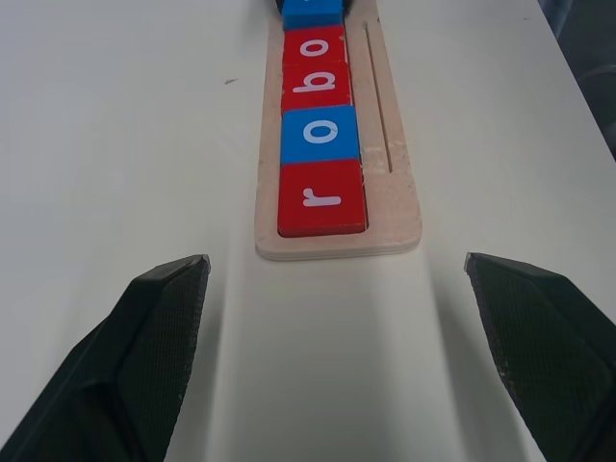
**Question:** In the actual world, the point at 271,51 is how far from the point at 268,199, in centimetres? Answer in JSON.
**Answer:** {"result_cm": 9.6}

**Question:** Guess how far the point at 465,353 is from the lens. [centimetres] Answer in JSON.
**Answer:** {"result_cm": 10.8}

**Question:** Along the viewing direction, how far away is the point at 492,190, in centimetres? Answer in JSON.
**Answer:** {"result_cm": 13.6}

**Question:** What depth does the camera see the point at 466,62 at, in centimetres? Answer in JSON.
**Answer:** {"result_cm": 17.4}

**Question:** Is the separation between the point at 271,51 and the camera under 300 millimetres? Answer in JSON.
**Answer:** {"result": true}

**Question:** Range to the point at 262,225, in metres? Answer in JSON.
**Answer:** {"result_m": 0.134}

